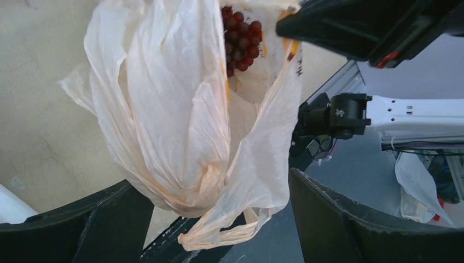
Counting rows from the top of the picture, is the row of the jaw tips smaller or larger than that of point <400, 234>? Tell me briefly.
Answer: The row number is smaller for the jaw tips.
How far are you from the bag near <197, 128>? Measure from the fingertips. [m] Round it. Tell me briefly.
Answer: The bag near <197, 128> lies roughly 0.04m from the fingertips.
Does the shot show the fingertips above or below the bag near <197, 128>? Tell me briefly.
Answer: The fingertips appear below the bag near <197, 128> in the shot.
